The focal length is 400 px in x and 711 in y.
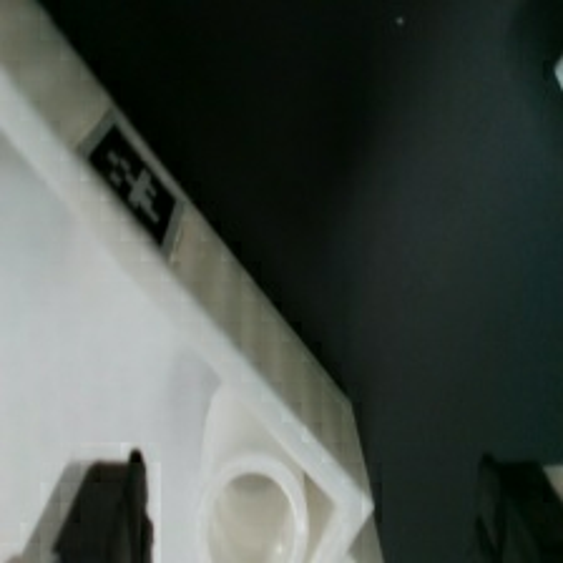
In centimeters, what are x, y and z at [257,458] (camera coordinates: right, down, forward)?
(-0.8, 2.8, 11.0)

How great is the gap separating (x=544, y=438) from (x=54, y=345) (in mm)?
178

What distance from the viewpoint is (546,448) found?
156 mm

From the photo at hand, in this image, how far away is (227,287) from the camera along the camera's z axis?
0.371ft

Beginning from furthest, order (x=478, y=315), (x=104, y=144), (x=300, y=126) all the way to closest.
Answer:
1. (x=478, y=315)
2. (x=300, y=126)
3. (x=104, y=144)

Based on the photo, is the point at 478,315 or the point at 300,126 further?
the point at 478,315

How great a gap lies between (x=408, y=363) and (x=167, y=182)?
88 millimetres

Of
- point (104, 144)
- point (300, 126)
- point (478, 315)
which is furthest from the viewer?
point (478, 315)

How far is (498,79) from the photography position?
4.73 inches

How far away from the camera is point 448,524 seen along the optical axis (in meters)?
0.161

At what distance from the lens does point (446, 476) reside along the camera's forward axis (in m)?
0.155

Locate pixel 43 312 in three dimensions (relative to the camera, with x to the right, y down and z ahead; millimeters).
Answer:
(-76, 6, 125)

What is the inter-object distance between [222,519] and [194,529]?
3.0 centimetres

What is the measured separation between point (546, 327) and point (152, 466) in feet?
0.471

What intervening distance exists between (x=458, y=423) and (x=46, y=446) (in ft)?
0.484

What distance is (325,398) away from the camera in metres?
0.130

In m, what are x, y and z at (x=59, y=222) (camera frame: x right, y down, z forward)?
(-0.068, -0.009, 0.119)

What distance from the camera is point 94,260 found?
0.402 feet

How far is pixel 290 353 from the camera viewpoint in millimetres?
125

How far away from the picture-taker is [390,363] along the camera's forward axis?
14.0 centimetres

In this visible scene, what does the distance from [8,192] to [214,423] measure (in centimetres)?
7.1

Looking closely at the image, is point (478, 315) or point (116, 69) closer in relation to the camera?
point (116, 69)
